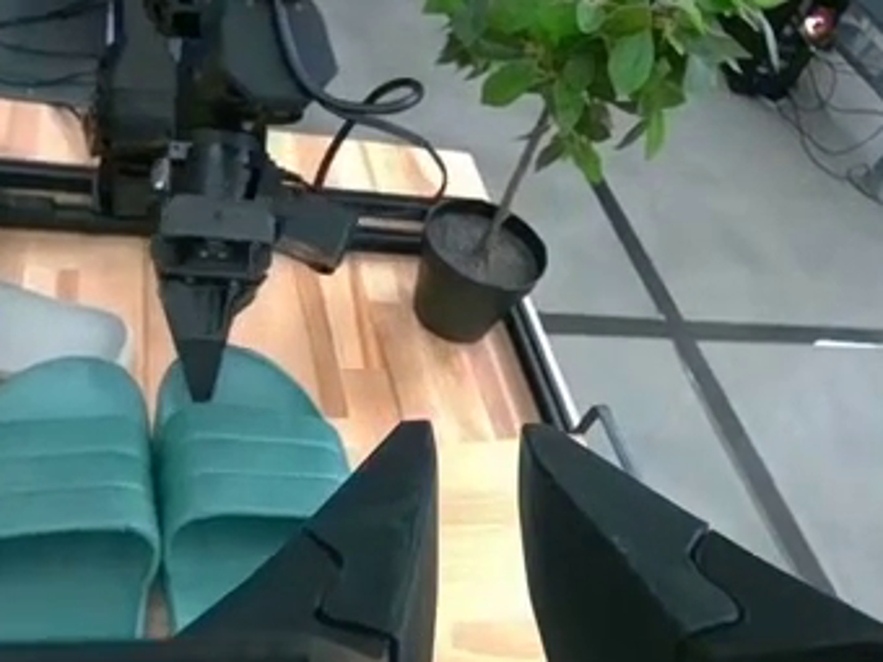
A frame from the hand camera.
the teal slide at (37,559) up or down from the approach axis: down
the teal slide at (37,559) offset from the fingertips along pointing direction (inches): 9
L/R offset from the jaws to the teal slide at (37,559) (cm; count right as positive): -18
